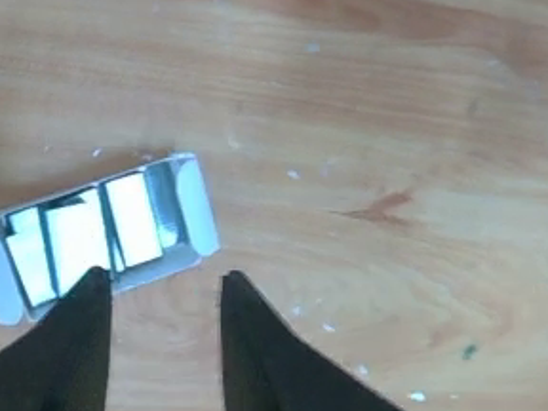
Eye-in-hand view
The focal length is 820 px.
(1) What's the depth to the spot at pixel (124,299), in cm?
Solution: 25.0 cm
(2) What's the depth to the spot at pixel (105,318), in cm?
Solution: 12.7 cm
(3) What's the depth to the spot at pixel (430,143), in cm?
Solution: 28.7 cm
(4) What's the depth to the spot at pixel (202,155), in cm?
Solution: 25.3 cm
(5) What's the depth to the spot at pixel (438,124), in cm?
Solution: 28.7 cm
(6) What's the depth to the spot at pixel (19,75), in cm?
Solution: 22.5 cm
